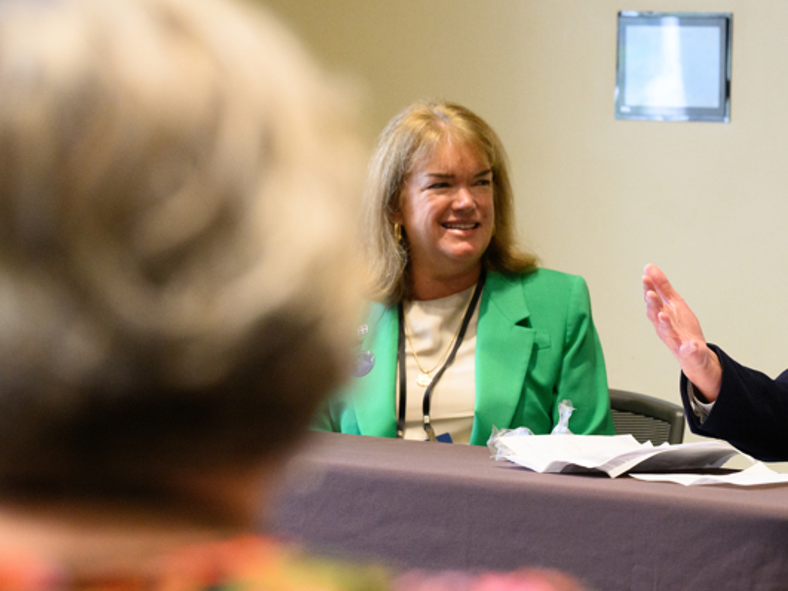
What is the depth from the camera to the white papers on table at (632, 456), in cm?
489.0
